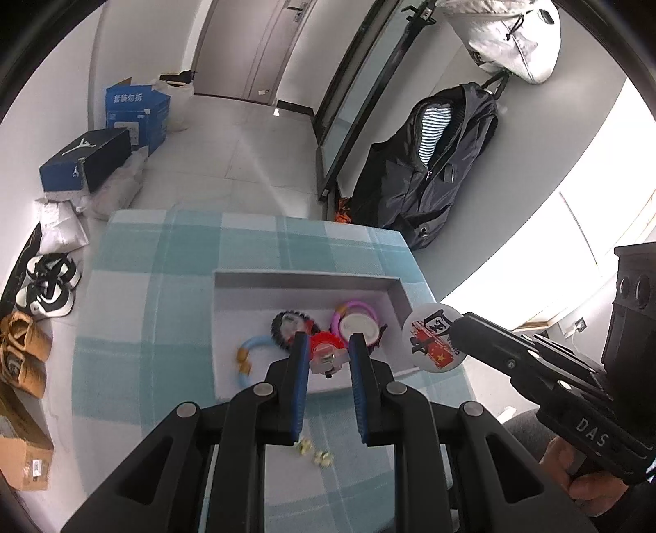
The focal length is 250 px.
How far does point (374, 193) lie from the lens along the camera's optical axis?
1.764ft

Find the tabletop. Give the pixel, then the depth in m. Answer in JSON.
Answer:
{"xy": [135, 312], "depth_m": 0.184}

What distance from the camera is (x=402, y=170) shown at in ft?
1.522

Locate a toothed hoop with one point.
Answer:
(293, 324)

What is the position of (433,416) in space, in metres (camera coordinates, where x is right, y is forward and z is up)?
(0.032, 0.064, -0.042)

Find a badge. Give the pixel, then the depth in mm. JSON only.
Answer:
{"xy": [433, 338], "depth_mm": 130}

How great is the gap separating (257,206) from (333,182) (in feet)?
1.151

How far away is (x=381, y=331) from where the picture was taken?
0.252 m

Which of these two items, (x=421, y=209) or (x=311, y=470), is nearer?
(x=311, y=470)

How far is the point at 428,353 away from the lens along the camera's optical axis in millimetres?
132

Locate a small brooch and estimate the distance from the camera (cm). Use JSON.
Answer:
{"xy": [326, 351], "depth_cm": 12.9}

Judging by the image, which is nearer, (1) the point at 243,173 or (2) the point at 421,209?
(2) the point at 421,209

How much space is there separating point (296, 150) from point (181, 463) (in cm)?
164.2

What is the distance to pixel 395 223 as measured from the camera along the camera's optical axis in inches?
20.97

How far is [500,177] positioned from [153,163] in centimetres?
132.7

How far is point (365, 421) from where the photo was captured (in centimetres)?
6.7

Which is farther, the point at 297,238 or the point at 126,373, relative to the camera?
the point at 297,238

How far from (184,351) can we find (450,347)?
0.204 meters

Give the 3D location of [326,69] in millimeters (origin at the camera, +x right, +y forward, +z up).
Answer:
(-15, 1643, 1840)

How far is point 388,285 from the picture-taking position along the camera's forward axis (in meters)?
0.260

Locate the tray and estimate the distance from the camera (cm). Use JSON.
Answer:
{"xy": [230, 328], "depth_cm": 21.7}

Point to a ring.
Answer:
(249, 357)

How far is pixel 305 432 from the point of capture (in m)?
0.190
